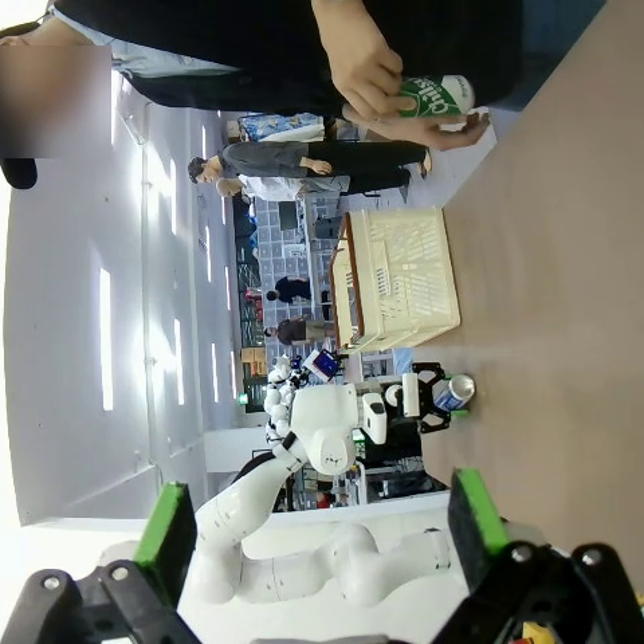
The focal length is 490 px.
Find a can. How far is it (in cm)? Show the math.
Location: (459, 389)
Edges: (444, 409), (469, 377)
Size in the image = √((469 − 444)² + (409 − 377)²) = 41 px
True size ≈ 7.5 cm
Distance from the camera = focal length × true size ÷ size in the image = 490 × 7.5 ÷ 41 = 89.6 cm
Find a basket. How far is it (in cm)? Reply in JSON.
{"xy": [389, 269], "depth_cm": 89.8}
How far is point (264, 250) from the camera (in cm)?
629.6
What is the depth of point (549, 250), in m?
0.540
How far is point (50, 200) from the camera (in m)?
2.593
